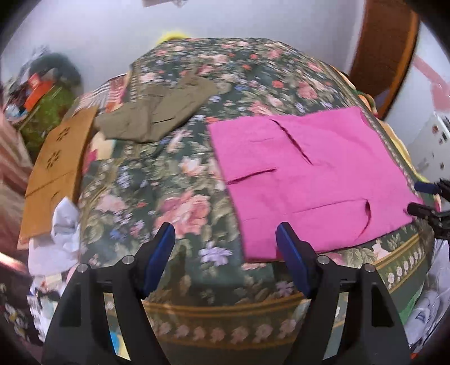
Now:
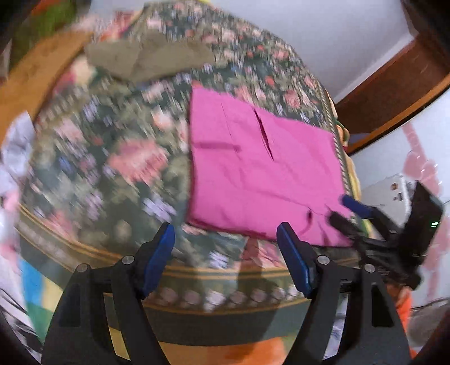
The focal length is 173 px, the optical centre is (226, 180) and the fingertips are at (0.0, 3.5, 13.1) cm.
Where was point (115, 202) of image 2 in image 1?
[172, 259]
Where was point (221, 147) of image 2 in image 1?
[254, 173]
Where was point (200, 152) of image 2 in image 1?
[235, 186]
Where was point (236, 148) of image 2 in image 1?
[270, 169]
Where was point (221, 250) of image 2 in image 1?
[286, 277]
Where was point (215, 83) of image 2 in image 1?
[227, 110]
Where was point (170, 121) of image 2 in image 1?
[199, 164]
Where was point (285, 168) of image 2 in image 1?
[327, 167]
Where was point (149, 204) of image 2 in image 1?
[203, 252]
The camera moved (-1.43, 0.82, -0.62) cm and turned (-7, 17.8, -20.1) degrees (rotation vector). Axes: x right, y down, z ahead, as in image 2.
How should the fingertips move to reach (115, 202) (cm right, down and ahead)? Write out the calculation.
In image 1: (172, 259)
Lens distortion: too large to triangulate
Depth ≈ 13.6 cm
Right of the camera ≈ -10.2 cm
Down from the camera ≈ 2.0 cm
Offset = (right, down, depth) - fingertips = (-10.2, 2.0, 13.6) - (0.0, 3.5, 13.1) = (-10.2, -1.5, 0.5) cm
Between the fingers? no
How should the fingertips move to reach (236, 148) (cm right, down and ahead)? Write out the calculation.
In image 1: (270, 169)
Lens distortion: too large to triangulate
Depth ≈ 18.5 cm
Right of the camera = (x - centre x) × depth / focal length = (236 - 226) × 18.5 / 173 = 1.1 cm
Down from the camera = (y - centre y) × depth / focal length = (148 - 180) × 18.5 / 173 = -3.4 cm
Offset = (right, down, depth) - fingertips = (1.1, -3.4, 18.5) - (0.0, 3.5, 13.1) = (1.1, -6.9, 5.4) cm
Between the fingers? no
